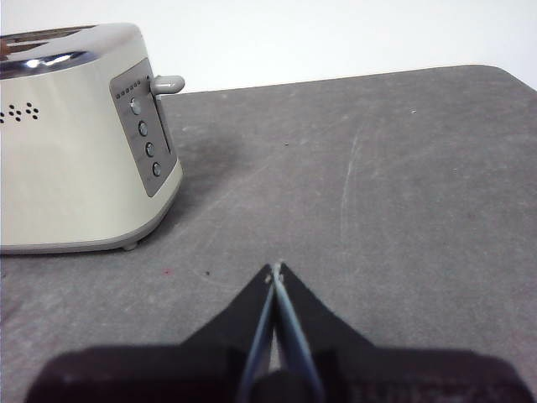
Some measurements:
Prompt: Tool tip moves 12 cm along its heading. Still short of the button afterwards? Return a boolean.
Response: true

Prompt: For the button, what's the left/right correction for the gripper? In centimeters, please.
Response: left: 12.2 cm

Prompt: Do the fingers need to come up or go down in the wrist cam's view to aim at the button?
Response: up

